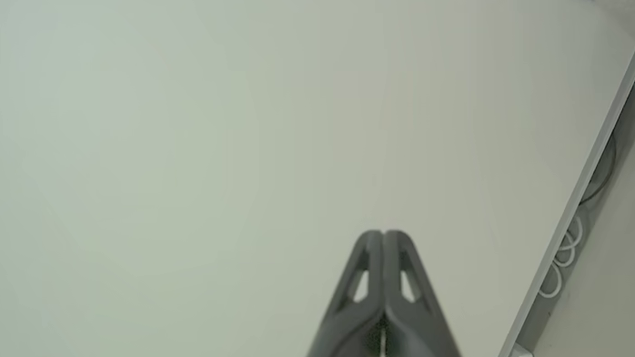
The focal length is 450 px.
**Tell me how far into the scene the spot at [42, 157] sits, measured from the camera. Answer in centimetres. Number only.**
70.5

**Which one is farther, camera-wise: the spot at [61, 238] or the spot at [335, 37]?**
spot at [61, 238]

**If you measured straight from the spot at [61, 238] to the spot at [156, 316] with a ruler, what would you get, in centimetres? Number only.**
19.3

**How far away does the spot at [366, 147] sit from the point where this was shot, in centimetres? Number only.**
67.7

**Give me the range from the camera to the spot at [529, 189]. Answer in centimetres. Number only.**
68.8

